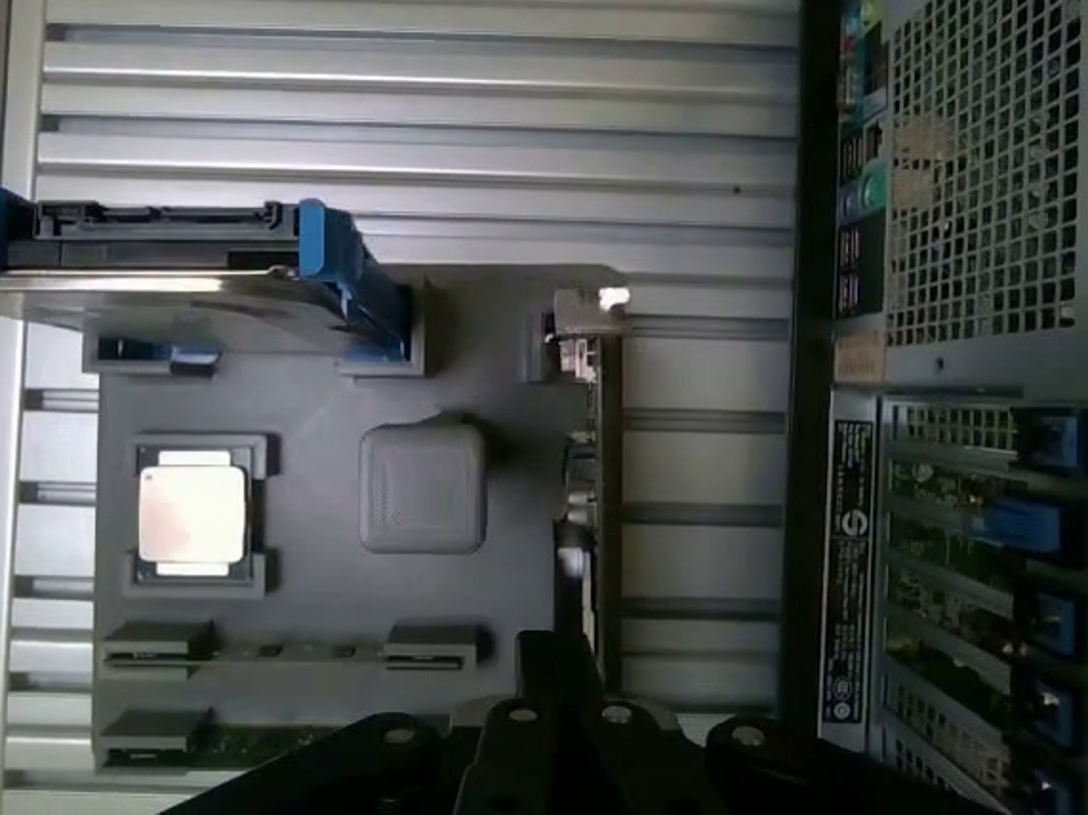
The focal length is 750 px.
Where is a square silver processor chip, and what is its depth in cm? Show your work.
Pixel: (193, 505)
Opposite edges: (192, 467), (192, 576)
Span in pixels = 576 - 467 = 109 px
Actual span ≈ 4.3 cm
Depth = focal length · actual span / span in pixels = 750 · 4.3 / 109 = 29.6 cm
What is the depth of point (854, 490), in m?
0.296
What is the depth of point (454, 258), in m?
0.321
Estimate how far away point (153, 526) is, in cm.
29.4
